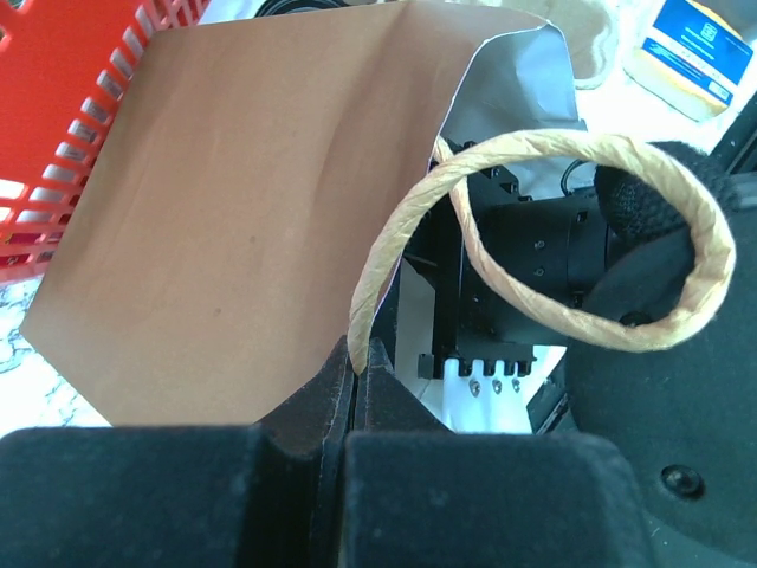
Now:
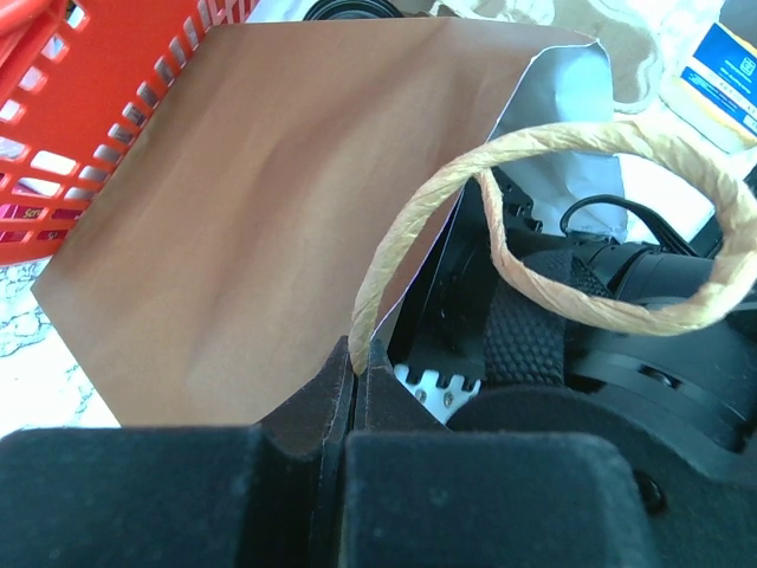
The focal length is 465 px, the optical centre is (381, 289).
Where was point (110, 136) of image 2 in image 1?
[59, 155]
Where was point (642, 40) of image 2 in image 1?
[596, 14]
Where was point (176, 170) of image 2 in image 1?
[130, 184]
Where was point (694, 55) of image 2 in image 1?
[654, 24]
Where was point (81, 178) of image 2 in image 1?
[32, 200]
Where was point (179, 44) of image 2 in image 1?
[121, 56]
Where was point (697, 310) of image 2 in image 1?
moved
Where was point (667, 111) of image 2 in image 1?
[633, 84]
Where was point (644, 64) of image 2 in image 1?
[598, 38]
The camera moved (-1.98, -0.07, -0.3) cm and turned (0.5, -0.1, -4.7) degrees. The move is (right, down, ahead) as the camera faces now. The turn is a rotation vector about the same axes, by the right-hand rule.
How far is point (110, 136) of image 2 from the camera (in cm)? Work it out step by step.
Same point in image 1: (59, 155)
Lens distortion: small
Without the rotation = (59, 155) rotated by (-0.5, 0.1, 4.7) degrees = (73, 134)
Disparity in x = 73 - 110 = -37 px
Pixels from centre = 73 - 381 = -308 px
Depth = (focal length × move right - pixels from centre × move ahead) / disparity = (465 × (-1.98) - (-308) × (-0.3)) / (-37) = (-920.7 - 92.4) / (-37) = -1013.1 / (-37) = 27.4 cm
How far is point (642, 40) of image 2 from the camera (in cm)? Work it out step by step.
Same point in image 1: (596, 14)
Lens distortion: small
Without the rotation = (596, 14) rotated by (-0.5, 0.1, 4.7) degrees = (617, 38)
Disparity in x = 617 - 642 = -25 px
Pixels from centre = 617 - 381 = 236 px
Depth = (focal length × move right - pixels from centre × move ahead) / disparity = (465 × (-1.98) - 236 × (-0.3)) / (-25) = (-920.7 - (-70.8)) / (-25) = -849.9 / (-25) = 34.0 cm
